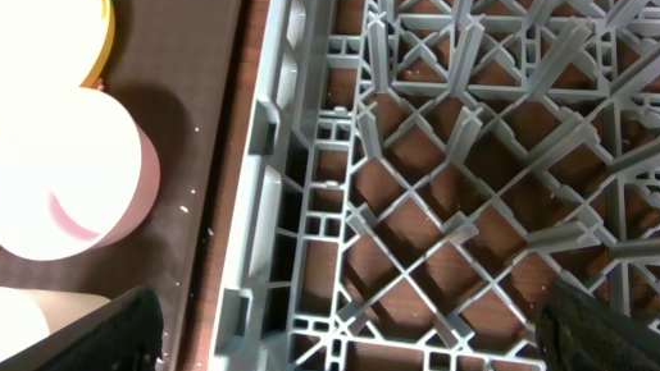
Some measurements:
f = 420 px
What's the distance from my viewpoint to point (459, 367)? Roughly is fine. 26 cm.
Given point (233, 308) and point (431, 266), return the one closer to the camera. Point (233, 308).
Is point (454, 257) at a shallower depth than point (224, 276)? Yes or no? No.
